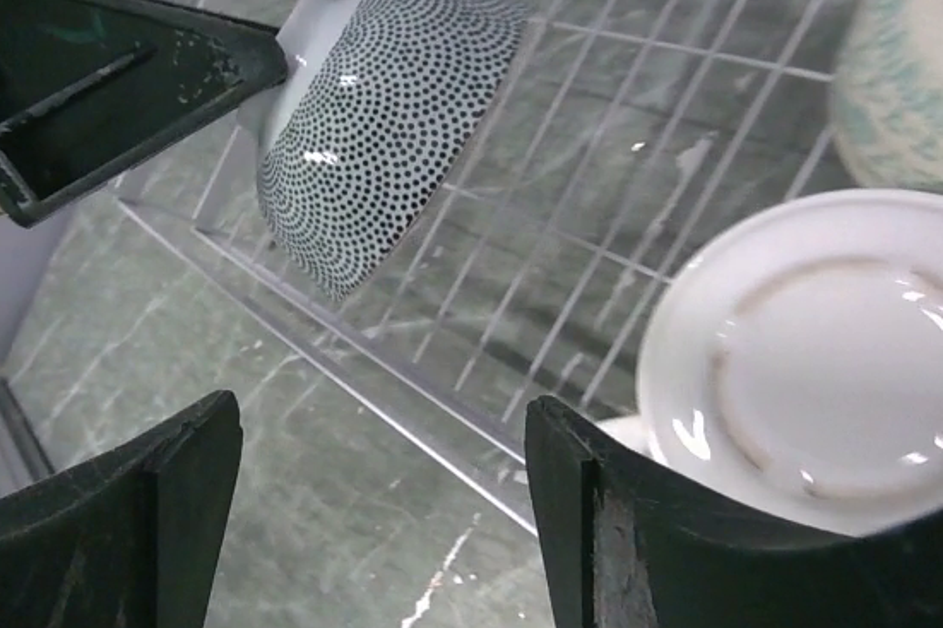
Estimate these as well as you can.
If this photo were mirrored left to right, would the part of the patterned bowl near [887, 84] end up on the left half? yes
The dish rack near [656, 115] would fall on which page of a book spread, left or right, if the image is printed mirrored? left
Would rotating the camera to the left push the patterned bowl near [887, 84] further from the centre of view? yes
